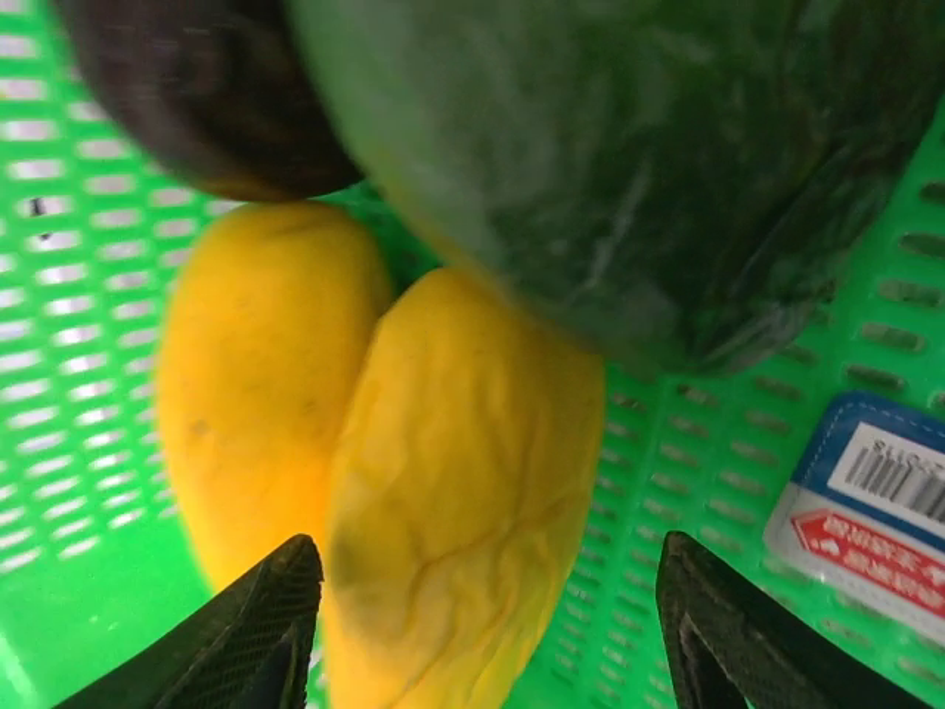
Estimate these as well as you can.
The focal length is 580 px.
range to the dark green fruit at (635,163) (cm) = 5
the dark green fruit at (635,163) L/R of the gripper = right
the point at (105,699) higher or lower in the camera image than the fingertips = lower
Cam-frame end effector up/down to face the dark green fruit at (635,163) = up
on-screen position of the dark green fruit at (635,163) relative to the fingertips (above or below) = above
